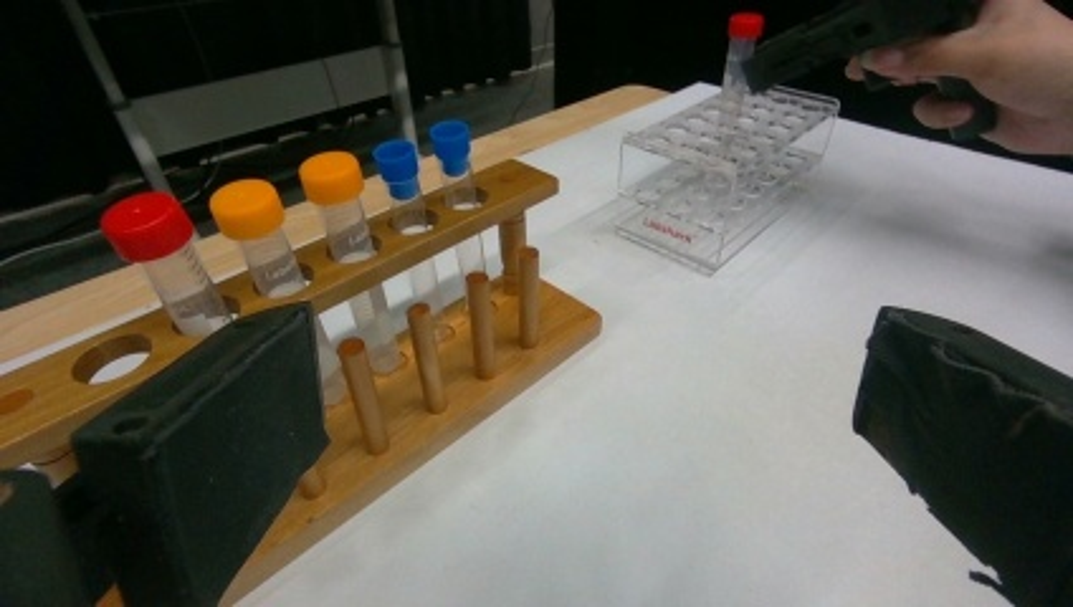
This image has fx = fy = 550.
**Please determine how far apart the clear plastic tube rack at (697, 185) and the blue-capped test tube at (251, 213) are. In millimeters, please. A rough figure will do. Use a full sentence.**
The distance from the clear plastic tube rack at (697, 185) to the blue-capped test tube at (251, 213) is 258 mm.

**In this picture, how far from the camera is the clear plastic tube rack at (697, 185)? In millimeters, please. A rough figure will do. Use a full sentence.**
The distance from the camera to the clear plastic tube rack at (697, 185) is 343 mm.

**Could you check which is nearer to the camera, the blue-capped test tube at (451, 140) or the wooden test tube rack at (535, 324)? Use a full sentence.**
Checking the blue-capped test tube at (451, 140) against the wooden test tube rack at (535, 324), the one with less depth is the blue-capped test tube.

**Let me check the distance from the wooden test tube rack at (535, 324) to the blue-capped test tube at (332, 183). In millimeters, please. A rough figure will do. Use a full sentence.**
A straight line from the wooden test tube rack at (535, 324) to the blue-capped test tube at (332, 183) would be 119 mm long.

